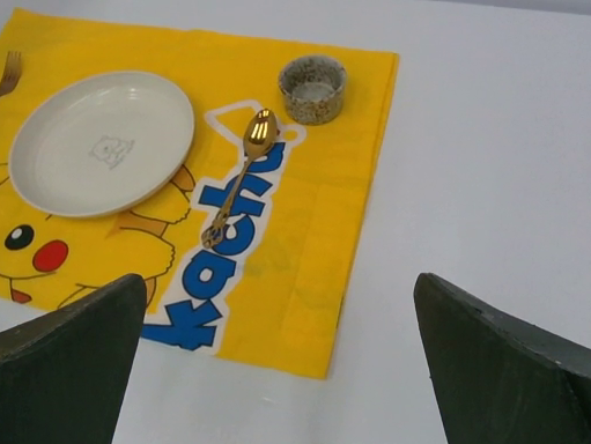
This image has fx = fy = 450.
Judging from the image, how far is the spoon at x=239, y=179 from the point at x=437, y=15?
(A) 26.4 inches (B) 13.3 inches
B
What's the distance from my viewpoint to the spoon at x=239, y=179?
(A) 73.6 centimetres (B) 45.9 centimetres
B
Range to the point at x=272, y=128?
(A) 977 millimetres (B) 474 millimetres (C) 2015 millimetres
B
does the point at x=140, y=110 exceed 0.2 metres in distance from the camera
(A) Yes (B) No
A
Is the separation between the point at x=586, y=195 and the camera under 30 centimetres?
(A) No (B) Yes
A
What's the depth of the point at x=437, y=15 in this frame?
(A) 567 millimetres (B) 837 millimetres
A
